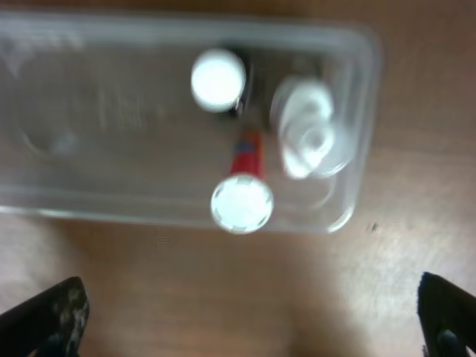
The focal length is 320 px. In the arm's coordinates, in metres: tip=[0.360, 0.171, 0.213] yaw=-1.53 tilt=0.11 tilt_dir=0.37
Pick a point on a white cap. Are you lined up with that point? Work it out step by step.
White cap: pixel (242, 203)
Spot straight below the gripper: (247, 192)
Offset right in the image ≈ -0.002 m
Offset up in the image ≈ -0.007 m
Image right, in the arm's axes = (cos(yaw), sin(yaw)) = (cos(-1.53), sin(-1.53)) = (0.041, -0.999)
Image up, in the arm's axes = (-sin(yaw), cos(yaw)) = (0.999, 0.041)
Move = offset right × image right + offset up × image up = -0.002 × (0.041, -0.999) + (-0.007) × (0.999, 0.041) = (-0.007, 0.002) m
New position = tip + move = (0.360, 0.171) + (-0.007, 0.002) = (0.353, 0.173) m
Distance to move = √((-0.007)² + 0.002²) = 0.007 m
Lined up (within 0.02 m)? 0.007 < 0.02, so yes
